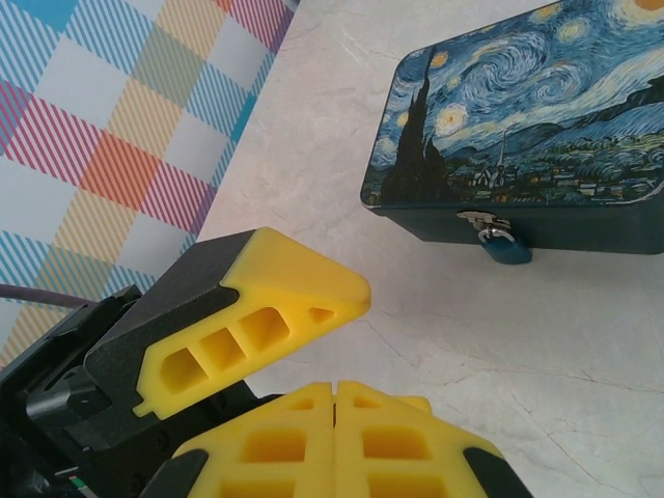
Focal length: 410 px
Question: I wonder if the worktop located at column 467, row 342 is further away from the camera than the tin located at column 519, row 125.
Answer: yes

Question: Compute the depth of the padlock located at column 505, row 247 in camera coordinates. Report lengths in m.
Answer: 0.26 meters

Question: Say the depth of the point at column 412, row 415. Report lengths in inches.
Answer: 3 inches

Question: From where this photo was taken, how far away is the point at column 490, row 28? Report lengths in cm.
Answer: 26 centimeters

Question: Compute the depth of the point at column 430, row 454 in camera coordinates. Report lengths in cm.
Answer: 6 centimeters

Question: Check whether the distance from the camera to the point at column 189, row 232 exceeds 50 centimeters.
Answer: yes

